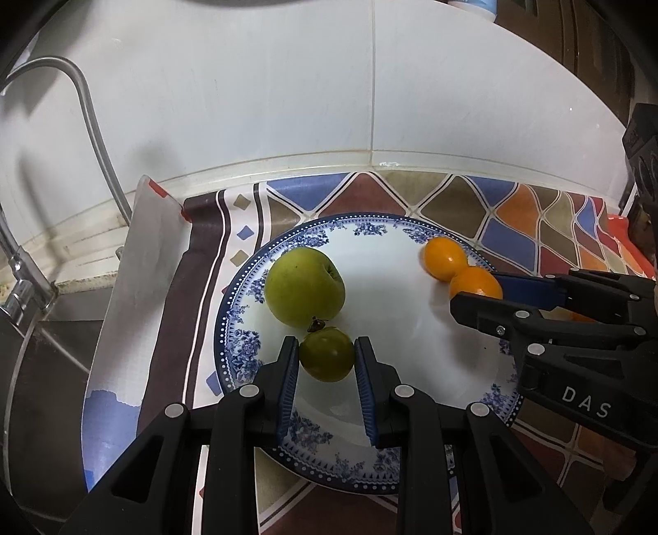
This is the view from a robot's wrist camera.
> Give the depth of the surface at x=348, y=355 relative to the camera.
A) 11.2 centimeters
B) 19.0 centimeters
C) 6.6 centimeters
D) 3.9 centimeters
A
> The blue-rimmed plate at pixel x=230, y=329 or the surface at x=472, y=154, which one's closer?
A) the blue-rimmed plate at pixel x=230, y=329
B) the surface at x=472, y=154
A
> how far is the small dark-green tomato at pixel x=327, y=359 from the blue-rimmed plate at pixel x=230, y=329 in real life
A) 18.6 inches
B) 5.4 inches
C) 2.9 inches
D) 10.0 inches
C
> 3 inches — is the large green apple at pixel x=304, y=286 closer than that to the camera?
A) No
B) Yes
A
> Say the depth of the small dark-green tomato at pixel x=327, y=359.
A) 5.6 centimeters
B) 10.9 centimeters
B
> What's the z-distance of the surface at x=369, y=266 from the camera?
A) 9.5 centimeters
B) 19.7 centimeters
B
